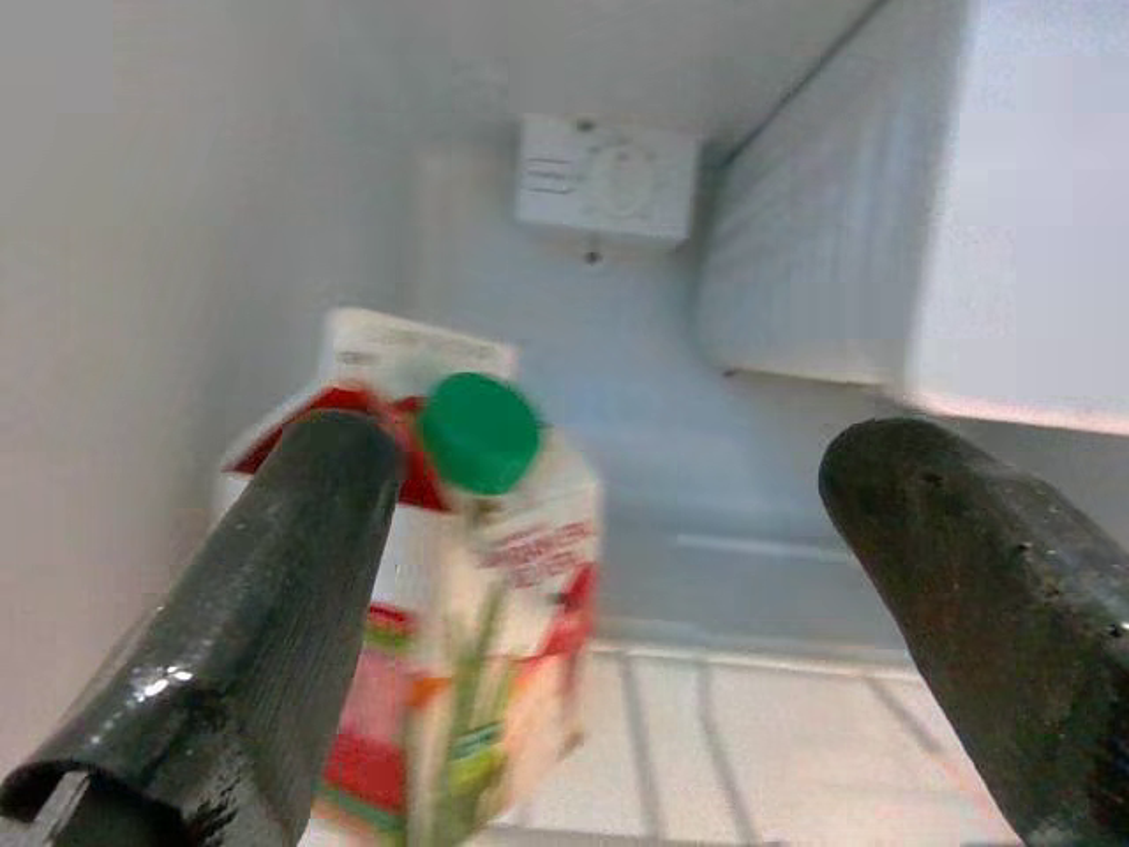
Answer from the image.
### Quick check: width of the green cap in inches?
Around 1.0 inches.

